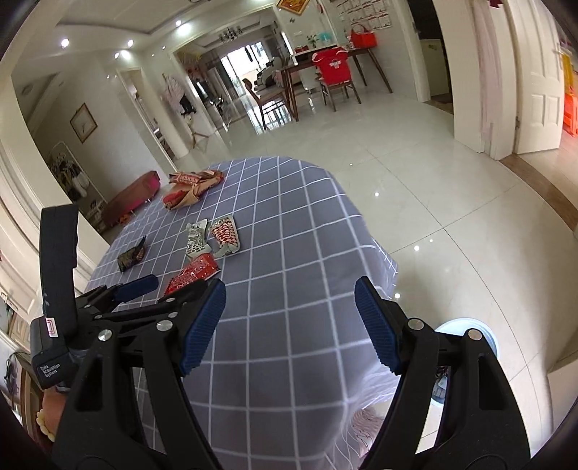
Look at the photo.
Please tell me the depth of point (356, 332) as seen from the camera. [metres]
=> 0.125 metres
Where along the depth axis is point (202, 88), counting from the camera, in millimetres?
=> 4016 millimetres
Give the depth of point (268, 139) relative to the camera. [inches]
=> 100.2 inches
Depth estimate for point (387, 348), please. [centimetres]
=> 7.1 centimetres
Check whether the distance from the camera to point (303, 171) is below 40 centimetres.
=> yes
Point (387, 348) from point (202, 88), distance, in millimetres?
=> 5373 millimetres
